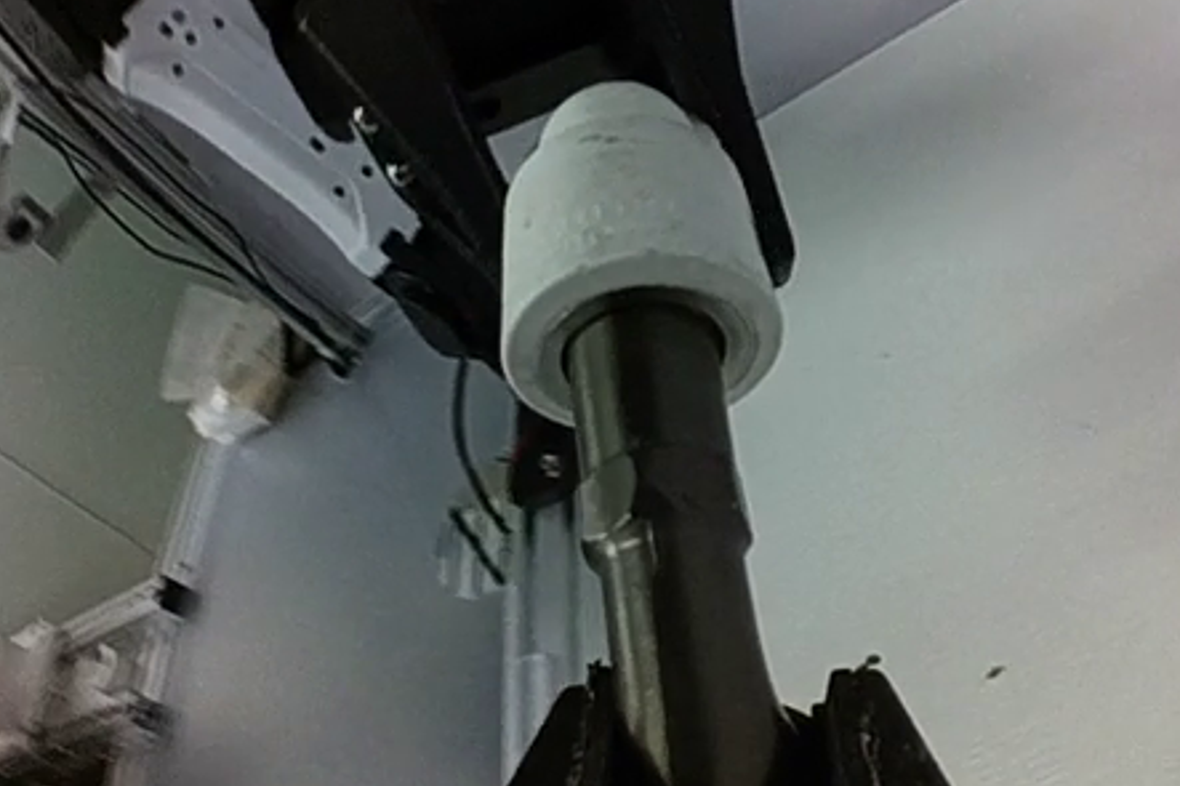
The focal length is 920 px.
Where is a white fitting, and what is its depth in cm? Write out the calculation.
Pixel: (624, 201)
Edges: (503, 264), (751, 231)
Apparent span = √((751 − 503)² + (264 − 231)²) = 250 px
Real span ≈ 3.4 cm
Distance from the camera = focal length × real span / apparent span = 920 × 3.4 / 250 = 12.5 cm
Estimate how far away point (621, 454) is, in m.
0.100
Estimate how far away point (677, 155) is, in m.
0.127
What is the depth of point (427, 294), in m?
0.470
